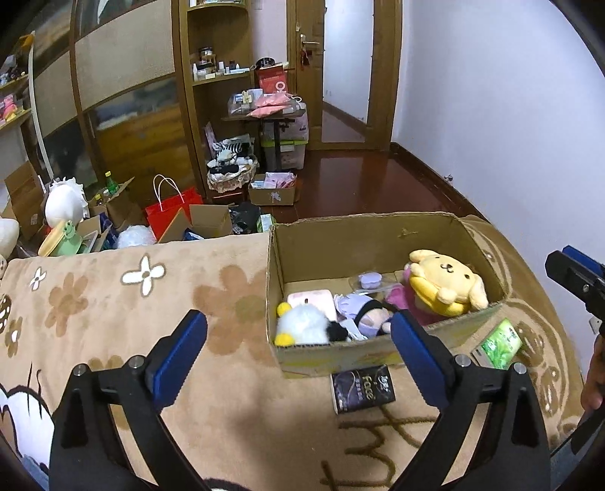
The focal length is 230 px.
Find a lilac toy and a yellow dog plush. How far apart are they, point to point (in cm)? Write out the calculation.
Lilac toy: at (370, 281), depth ≈ 28.4 cm
Yellow dog plush: at (446, 280), depth ≈ 19.9 cm
Gap in the image plane ≈ 5.8 cm
Depth gap = 28.4 − 19.9 = 8.5 cm
Distance = √(gap in the image plane² + depth gap²) = √(5.8² + 8.5²) = 10.3 cm
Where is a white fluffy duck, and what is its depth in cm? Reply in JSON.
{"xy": [302, 328], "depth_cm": 18.4}
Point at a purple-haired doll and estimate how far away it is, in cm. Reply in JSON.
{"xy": [363, 309], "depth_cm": 23.3}
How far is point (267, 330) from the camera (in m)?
0.17
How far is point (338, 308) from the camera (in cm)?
23.7
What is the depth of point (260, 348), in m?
0.26
